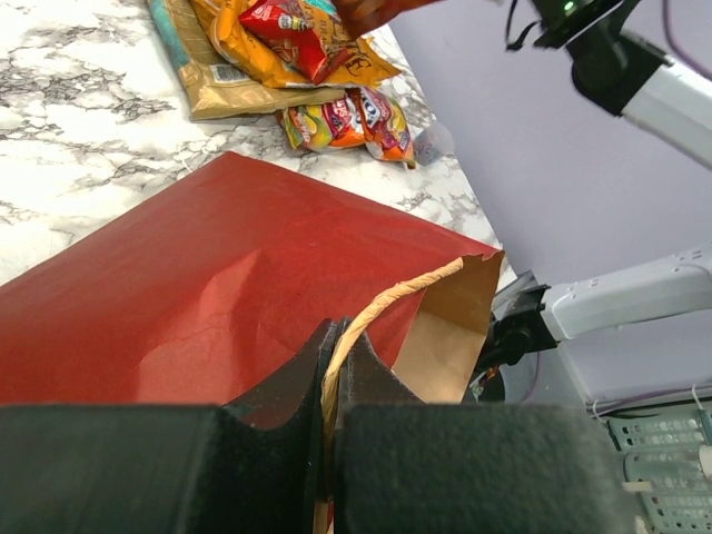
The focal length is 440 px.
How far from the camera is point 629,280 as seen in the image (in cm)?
48.3

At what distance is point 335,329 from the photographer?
0.429 ft

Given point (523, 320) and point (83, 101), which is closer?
point (83, 101)

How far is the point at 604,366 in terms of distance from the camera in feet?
2.718

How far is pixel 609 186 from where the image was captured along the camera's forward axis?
2.452ft

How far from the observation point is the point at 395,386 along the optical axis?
87 millimetres

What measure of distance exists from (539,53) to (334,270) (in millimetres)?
756

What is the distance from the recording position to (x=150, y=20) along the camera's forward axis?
1.648 ft

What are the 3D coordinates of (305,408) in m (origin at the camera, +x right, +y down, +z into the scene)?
(-0.009, 0.023, 0.074)

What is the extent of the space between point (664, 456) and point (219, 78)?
933mm

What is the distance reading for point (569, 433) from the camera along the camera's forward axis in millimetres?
32

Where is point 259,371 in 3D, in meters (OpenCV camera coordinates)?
(-0.040, 0.039, 0.174)

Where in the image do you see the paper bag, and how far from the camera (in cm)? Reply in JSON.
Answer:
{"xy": [211, 289], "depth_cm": 20.4}

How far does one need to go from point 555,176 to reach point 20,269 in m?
0.798

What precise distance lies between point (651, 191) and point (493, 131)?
297 mm

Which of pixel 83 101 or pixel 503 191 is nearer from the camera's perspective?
pixel 83 101

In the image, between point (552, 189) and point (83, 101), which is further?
point (552, 189)

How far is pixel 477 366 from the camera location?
2.105ft
